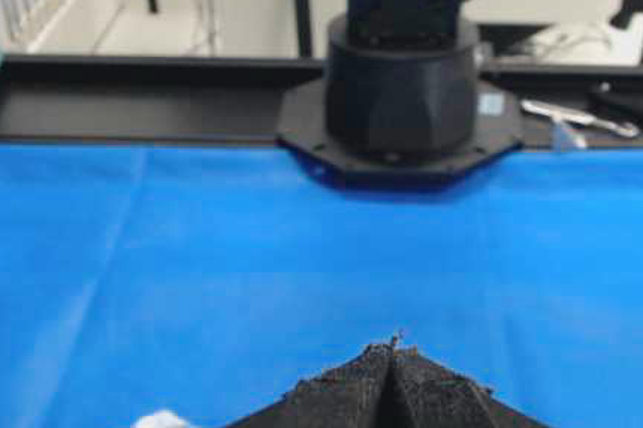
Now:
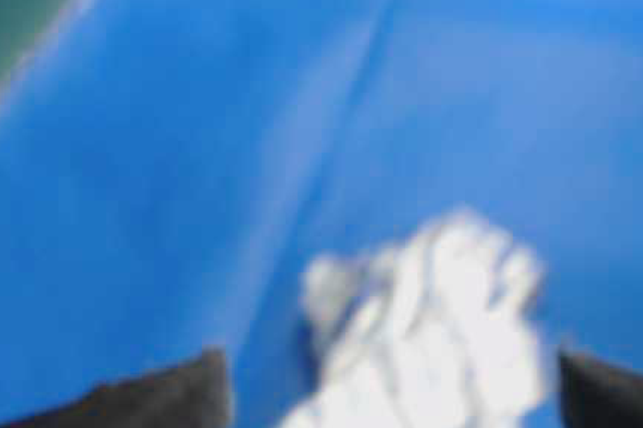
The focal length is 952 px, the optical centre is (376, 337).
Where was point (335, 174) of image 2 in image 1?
[72, 396]
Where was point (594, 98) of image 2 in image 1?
[281, 313]
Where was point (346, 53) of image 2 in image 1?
[77, 307]
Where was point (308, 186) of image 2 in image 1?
[49, 408]
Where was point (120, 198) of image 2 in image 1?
out of view
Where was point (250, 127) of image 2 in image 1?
out of view
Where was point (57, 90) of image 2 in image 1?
out of view
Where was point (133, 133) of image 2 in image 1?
out of view
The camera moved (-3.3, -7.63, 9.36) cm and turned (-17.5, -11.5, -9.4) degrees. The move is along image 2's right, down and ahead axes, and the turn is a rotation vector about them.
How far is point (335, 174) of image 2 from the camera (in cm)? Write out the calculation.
In image 1: (72, 396)
Lens distortion: small
With the camera's turn undone = (72, 396) rotated by (17.5, 11.5, 9.4) degrees = (285, 69)
Parallax in y = 69 - 174 = -105 px
Pixels from centre = 69 - 337 = -268 px
Depth = (focal length × move down - pixels from centre × move ahead) / parallax = (952 × (-7.63) - (-268) × 9.36) / (-105) = (-7263.76 - (-2508.48)) / (-105) = -4755.28 / (-105) = 45.3 cm
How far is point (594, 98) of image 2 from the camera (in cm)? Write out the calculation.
In image 1: (281, 313)
Lens distortion: small
With the camera's turn undone = (281, 313) rotated by (17.5, 11.5, 9.4) degrees = (504, 10)
Parallax in x = 504 - 594 = -90 px
Pixels from centre = 504 - 376 = 128 px
Depth = (focal length × move right - pixels from centre × move ahead) / parallax = (952 × (-3.3) - 128 × 9.36) / (-90) = (-3141.6 - 1198.08) / (-90) = -4339.68 / (-90) = 48.2 cm
